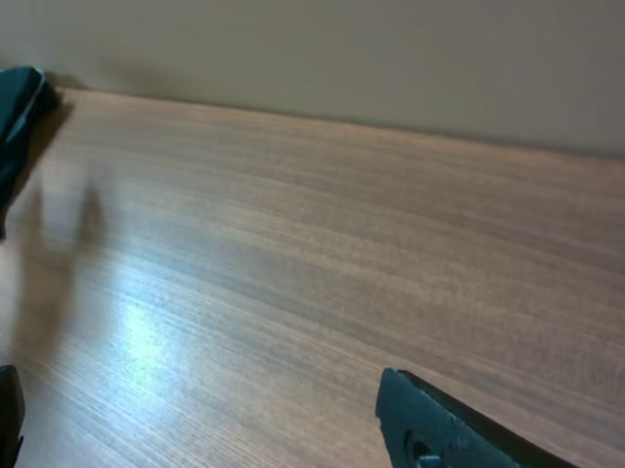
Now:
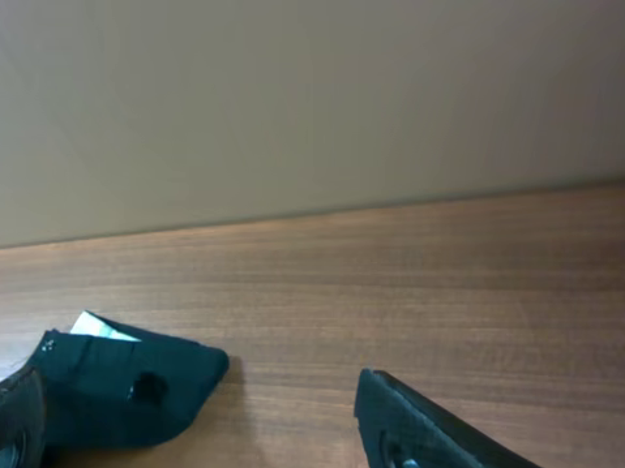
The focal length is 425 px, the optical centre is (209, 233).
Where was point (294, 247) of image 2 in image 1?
[572, 201]
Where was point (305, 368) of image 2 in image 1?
[563, 394]
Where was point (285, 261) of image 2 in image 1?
[551, 218]
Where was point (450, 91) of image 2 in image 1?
out of view
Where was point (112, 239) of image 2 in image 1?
[282, 118]
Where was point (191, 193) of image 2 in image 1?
[432, 79]
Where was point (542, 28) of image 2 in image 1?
out of view
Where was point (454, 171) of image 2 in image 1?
out of view
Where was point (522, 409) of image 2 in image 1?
out of view
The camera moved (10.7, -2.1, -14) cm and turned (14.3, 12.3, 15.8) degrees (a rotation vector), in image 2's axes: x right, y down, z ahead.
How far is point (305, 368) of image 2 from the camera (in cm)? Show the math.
In image 1: (563, 394)
Lens distortion: small
Without the rotation = (563, 394) rotated by (-14.3, -12.3, -15.8) degrees = (496, 402)
Shift in x = 496 − 305 = 191 px
Pixels from centre = 496 − 209 = 287 px
Depth = (focal length × move right − pixels from centre × move ahead) ÷ shift = (425 × 10.7 − 287 × (-14)) ÷ 191 = (4547.5 − (-4018)) ÷ 191 = 8565.5 ÷ 191 = 44.8 cm
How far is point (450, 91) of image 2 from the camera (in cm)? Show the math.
In image 1: out of view, so can't triangulate
Depth by eye ≈ 41.2 cm
